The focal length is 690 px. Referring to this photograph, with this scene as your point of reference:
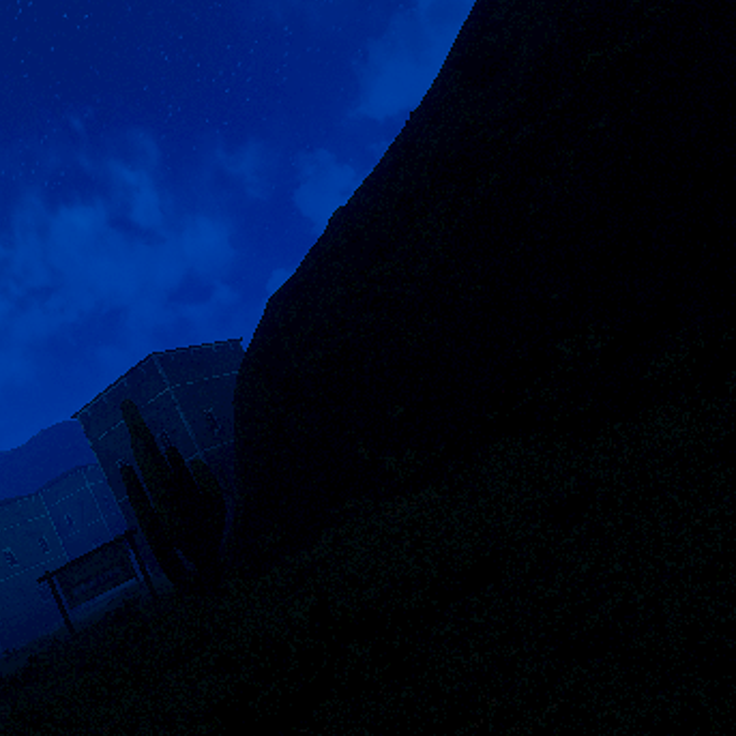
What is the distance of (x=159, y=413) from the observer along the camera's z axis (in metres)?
37.5

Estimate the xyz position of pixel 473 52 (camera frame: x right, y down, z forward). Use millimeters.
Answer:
(2086, -6649, 15075)

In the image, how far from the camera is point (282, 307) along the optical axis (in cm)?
1636

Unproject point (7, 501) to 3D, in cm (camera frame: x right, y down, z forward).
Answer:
(-3264, 1211, 5749)

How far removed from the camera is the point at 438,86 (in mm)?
15721

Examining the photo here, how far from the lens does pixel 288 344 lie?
49.9 ft

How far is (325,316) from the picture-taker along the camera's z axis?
14757 mm

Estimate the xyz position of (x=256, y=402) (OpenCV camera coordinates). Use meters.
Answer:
(-2.60, 0.78, 15.43)

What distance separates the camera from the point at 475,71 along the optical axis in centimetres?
1488

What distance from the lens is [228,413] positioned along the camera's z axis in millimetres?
40051

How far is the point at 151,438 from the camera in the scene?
13.0 metres

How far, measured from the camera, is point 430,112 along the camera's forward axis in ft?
51.2
